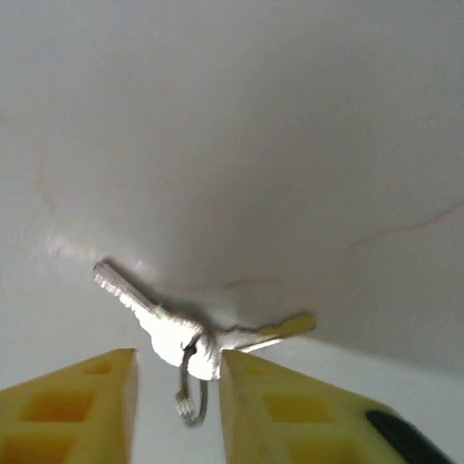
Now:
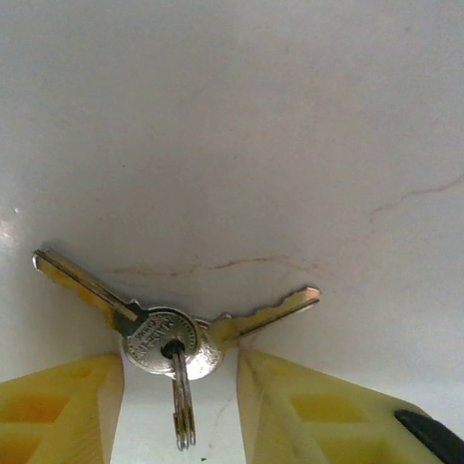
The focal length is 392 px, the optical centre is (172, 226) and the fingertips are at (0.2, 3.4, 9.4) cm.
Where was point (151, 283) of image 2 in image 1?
[177, 294]
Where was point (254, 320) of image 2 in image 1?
[259, 336]
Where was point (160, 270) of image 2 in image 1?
[187, 284]
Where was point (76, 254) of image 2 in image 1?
[126, 270]
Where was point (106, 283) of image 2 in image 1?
[144, 293]
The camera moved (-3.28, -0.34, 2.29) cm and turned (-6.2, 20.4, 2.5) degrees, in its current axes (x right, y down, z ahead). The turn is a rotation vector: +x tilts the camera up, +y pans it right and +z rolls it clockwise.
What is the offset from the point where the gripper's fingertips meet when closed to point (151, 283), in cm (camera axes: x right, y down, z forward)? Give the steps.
Match in image 1: (177, 294)
Lens distortion: small
Without the rotation = (177, 294) rotated by (6.2, -20.4, -2.5) degrees = (35, 256)
Shift in x = 35 - 151 = -116 px
Pixels from centre = 35 - 172 = -137 px
Depth = (focal length · move right - pixels from centre · move ahead) / shift = (392 · (-3.28) - (-137) · 2.29) / (-116) = (-1285.76 - (-313.73)) / (-116) = -972.03 / (-116) = 8.4 cm
Right of the camera = (x - centre x) · depth / focal length = (151 - 172) · 8.4 / 392 = -0.5 cm
Down from the camera = (y - centre y) · depth / focal length = (283 - 226) · 8.4 / 392 = 1.2 cm
Offset = (right, down, depth) - fingertips = (-0.5, 1.2, 8.4) - (0.2, 3.4, 9.4) = (-0.7, -2.2, -1.0) cm
Between the fingers? no
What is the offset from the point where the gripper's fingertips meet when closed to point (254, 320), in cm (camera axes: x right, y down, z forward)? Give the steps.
Match in image 1: (259, 336)
Lens distortion: small
Without the rotation = (259, 336) rotated by (6.2, -20.4, -2.5) degrees = (121, 289)
Shift in x = 121 - 254 = -133 px
Pixels from centre = 121 - 172 = -51 px
Depth = (focal length · move right - pixels from centre · move ahead) / shift = (392 · (-3.28) - (-51) · 2.29) / (-133) = (-1285.76 - (-116.79)) / (-133) = -1168.97 / (-133) = 8.8 cm
Right of the camera = (x - centre x) · depth / focal length = (254 - 172) · 8.8 / 392 = 1.8 cm
Down from the camera = (y - centre y) · depth / focal length = (320 - 226) · 8.8 / 392 = 2.1 cm
Offset = (right, down, depth) - fingertips = (1.8, 2.1, 8.8) - (0.2, 3.4, 9.4) = (1.6, -1.3, -0.6) cm
Between the fingers? maybe
